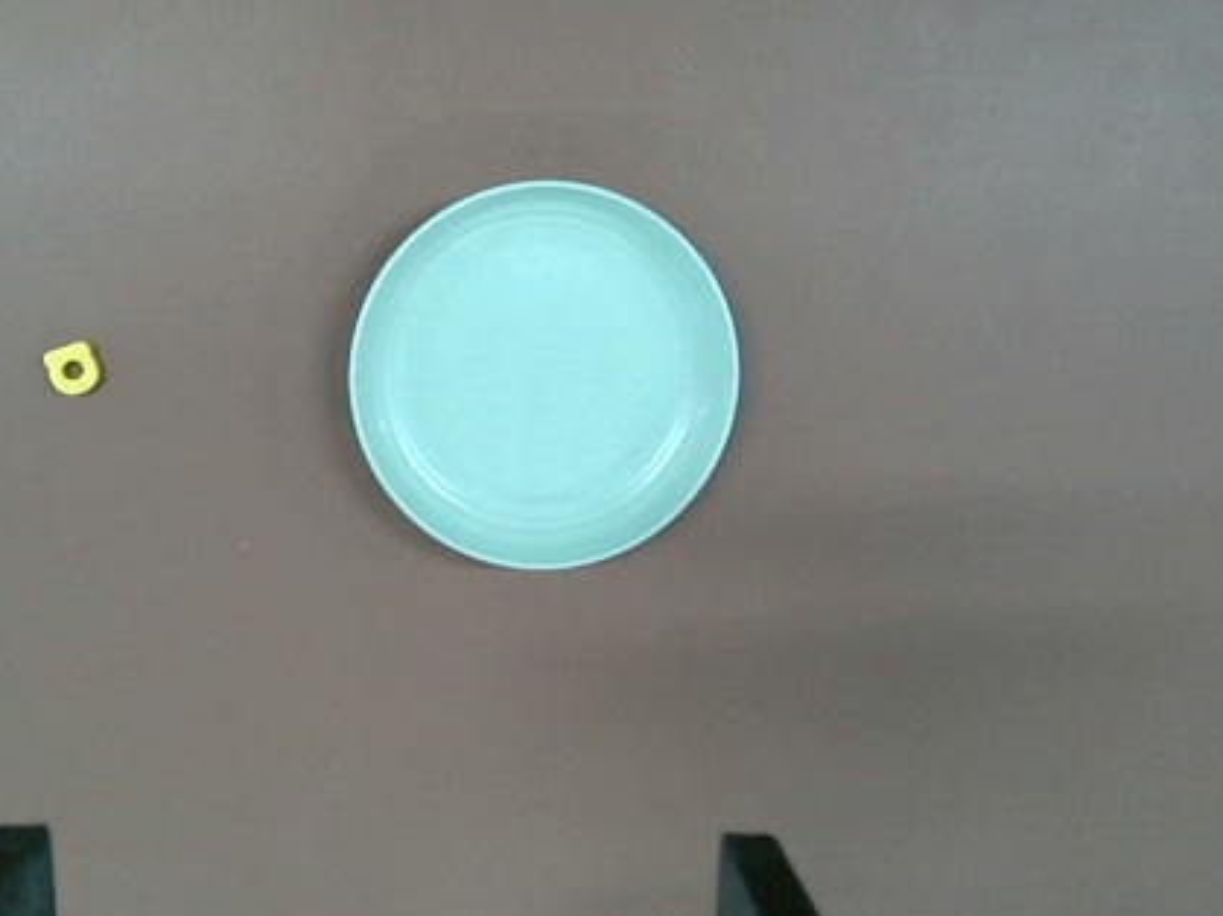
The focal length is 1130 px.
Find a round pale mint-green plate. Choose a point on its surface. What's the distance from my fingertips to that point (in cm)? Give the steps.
Where the fingertips would meet: at (397, 858), depth ~ 16.4 cm
Round pale mint-green plate: at (544, 339), depth ~ 58.9 cm
Ahead = object depth - fingertip depth = 58.9 - 16.4 = 42.5 cm
Right of the fingertips ~ 4.9 cm
Down from the fingertips ~ -11.6 cm
Total distance = sqrt(ahead**2 + right**2 + down**2) = sqrt(42.5**2 + 4.9**2 + (-11.6)**2) = 44.3 cm
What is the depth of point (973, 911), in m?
0.662
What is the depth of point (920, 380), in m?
0.607
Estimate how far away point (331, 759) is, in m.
0.629
